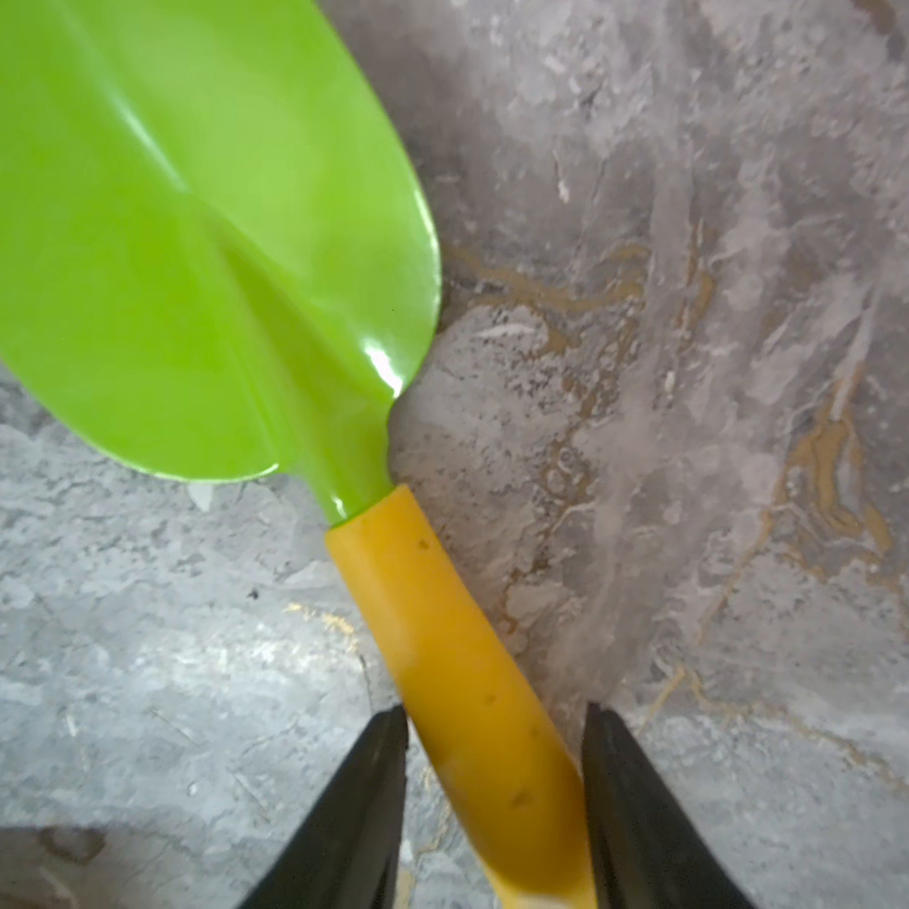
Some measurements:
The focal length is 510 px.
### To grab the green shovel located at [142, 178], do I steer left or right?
left

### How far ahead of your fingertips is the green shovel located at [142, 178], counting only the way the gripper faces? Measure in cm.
3.2 cm

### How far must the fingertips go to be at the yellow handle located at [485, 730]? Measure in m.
0.012 m

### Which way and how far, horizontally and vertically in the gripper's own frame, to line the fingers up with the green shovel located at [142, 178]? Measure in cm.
left: 6.1 cm, then up: 8.7 cm

